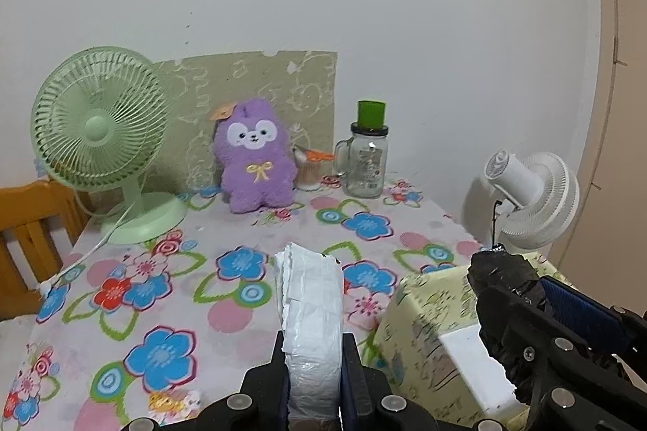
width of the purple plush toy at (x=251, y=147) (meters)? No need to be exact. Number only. 0.13
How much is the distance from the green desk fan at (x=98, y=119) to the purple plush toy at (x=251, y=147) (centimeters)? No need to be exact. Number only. 27
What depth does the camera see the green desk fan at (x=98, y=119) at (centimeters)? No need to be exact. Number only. 32
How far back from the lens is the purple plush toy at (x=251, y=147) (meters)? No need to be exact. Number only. 0.53
